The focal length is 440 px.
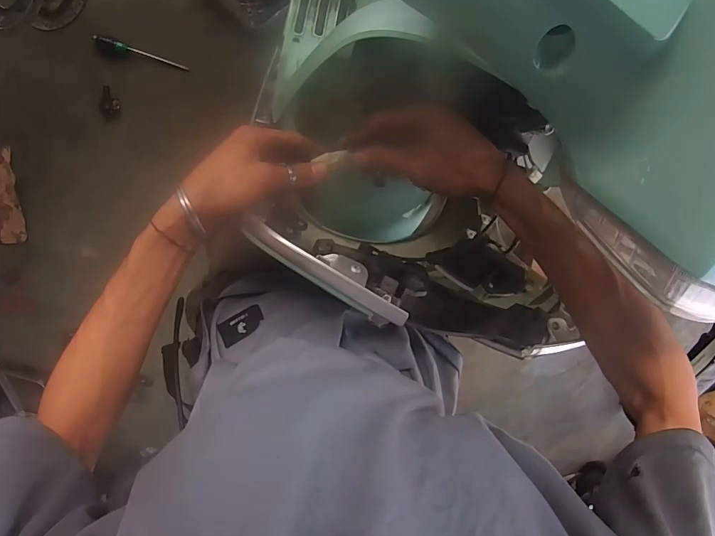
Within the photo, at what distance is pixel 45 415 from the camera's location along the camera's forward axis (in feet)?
0.944

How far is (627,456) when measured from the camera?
25.7cm

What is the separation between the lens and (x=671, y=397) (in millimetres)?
276

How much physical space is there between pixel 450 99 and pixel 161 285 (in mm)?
282

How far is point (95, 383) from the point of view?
300 mm

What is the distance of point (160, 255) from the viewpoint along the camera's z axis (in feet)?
1.051

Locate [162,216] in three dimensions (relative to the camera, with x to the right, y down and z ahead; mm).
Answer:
(-149, -42, 315)

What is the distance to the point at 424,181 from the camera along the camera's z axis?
351 mm

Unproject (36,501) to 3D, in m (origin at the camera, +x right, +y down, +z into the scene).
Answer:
(-0.195, 0.139, 0.186)

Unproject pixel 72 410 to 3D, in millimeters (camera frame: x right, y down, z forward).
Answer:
(-233, 113, 290)

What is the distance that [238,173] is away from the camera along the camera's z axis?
33.5 cm

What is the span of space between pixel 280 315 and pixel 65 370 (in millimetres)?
206

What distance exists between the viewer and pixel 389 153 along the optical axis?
0.359 meters

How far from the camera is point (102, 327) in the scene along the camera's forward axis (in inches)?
12.04

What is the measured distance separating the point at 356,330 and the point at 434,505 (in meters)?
0.231
